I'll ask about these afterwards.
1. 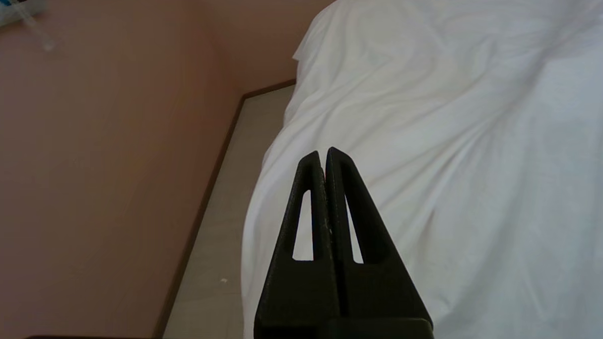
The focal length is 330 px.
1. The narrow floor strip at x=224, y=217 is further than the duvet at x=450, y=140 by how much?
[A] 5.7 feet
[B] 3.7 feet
B
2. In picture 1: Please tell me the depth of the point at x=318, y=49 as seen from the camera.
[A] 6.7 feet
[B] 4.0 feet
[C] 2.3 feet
B
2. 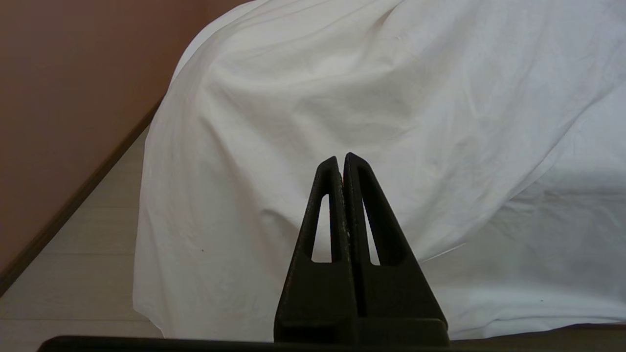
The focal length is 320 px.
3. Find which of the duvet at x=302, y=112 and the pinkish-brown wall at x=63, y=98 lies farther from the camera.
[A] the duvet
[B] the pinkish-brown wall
B
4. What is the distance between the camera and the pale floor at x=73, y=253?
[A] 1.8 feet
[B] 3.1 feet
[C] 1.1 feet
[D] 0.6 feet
B
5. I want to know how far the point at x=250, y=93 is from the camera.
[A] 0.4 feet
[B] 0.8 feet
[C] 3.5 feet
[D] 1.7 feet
B
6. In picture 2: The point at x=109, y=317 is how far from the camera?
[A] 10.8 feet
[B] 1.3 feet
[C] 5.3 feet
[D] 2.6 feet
D
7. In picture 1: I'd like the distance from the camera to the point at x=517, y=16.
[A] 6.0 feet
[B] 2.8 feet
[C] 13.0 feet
B
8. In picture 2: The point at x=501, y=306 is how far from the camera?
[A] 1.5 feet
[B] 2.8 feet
A
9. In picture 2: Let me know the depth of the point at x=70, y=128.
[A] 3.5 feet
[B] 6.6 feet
A
